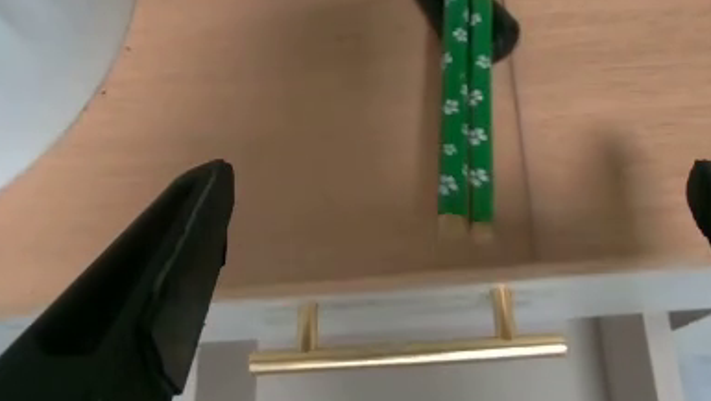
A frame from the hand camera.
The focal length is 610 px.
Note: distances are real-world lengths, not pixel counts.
How far from the spot at <373, 80> is the spot at <660, 23>?
Answer: 97 millimeters
How far do you reckon the spot at <48, 185> is from the spot at <327, 128>?
Answer: 87 millimeters
What's the range from the camera to the spot at <137, 185>?
Answer: 194 millimeters
The spot at <660, 23> is how far from the camera?
Answer: 189 millimeters
How far is the spot at <373, 80> from where the picture was taken?
Answer: 197 millimeters
How far off is the spot at <48, 185> from whoever took this picture?
Answer: 197 millimeters
How far from the camera would you say the spot at <327, 128> is?
Answer: 194 millimeters
